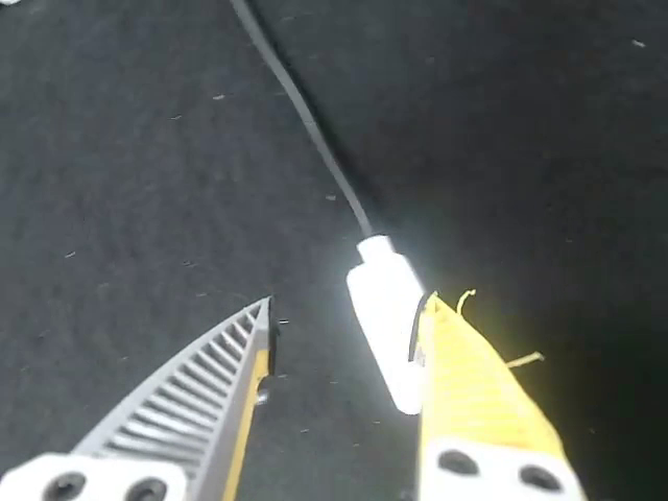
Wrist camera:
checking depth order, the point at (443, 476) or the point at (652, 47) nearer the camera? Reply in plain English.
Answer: It's the point at (443, 476).
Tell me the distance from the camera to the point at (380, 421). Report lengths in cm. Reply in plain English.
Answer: Looks like 17.9 centimeters.
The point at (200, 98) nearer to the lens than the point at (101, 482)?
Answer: No
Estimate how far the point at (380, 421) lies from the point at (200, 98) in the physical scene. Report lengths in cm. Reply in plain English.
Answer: approx 14.7 centimeters
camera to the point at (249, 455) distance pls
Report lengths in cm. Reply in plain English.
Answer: Depth: 18.8 centimeters.
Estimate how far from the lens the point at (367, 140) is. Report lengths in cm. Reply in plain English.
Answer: That's 18.3 centimeters.
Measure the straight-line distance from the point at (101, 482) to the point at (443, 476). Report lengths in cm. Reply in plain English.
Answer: approx 5.0 centimeters
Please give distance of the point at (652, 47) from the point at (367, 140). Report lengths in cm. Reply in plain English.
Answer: The distance is about 10.1 centimeters.
